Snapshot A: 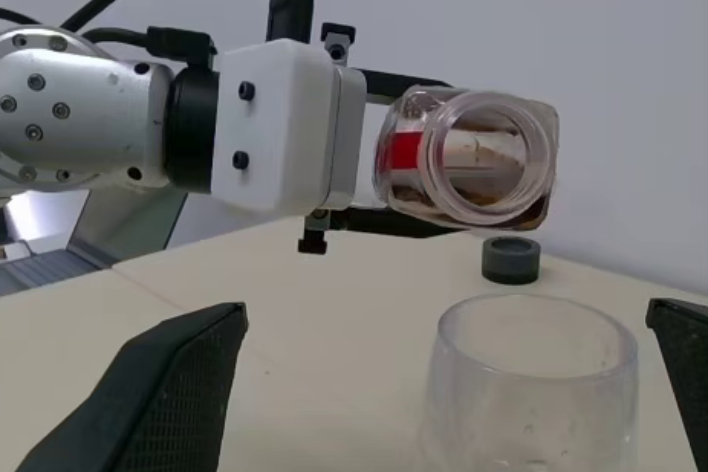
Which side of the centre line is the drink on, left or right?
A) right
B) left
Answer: A) right
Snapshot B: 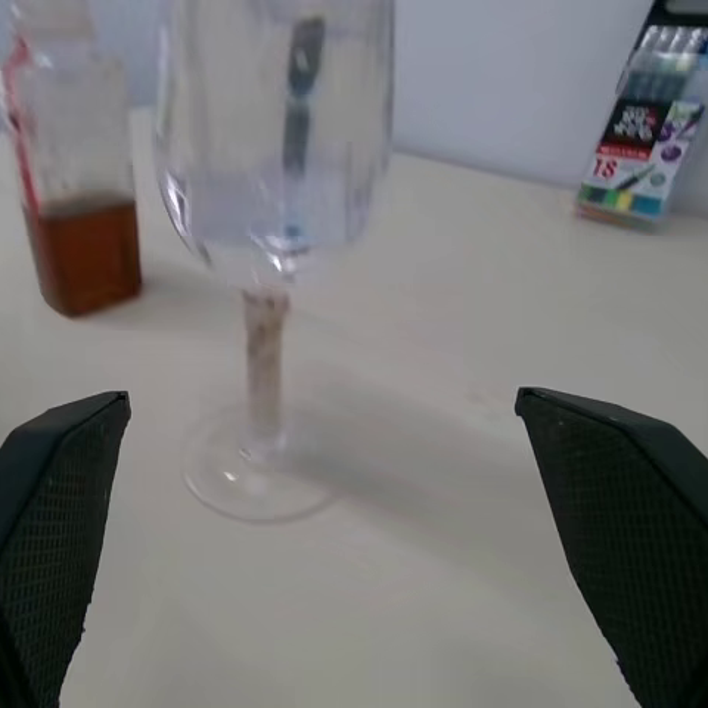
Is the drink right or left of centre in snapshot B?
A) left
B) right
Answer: A) left
